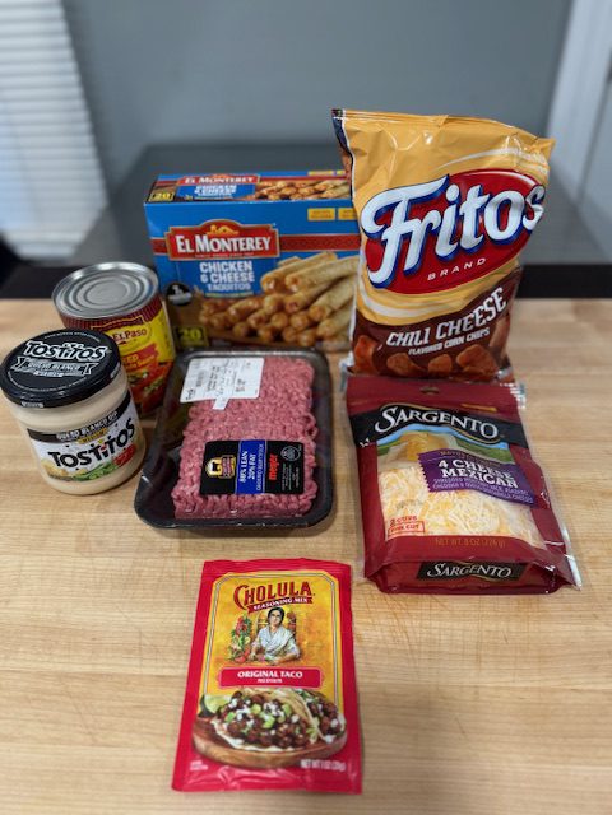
How distant is point (395, 693) from the red seasoning packet at pixel (272, 681)? Tell me briefly. Answer: distance from the red seasoning packet at pixel (272, 681) to point (395, 693) is roughly 3.1 in
How distant is the el monterey box at pixel (255, 257) from point (188, 596)? Tell me briefly. Answer: distance from point (188, 596) to the el monterey box at pixel (255, 257) is roughly 11.5 in
How distant is point (195, 436) from point (75, 382)? Tell me briefly. Answer: distance from point (75, 382) to point (195, 436) is roughly 4.1 in
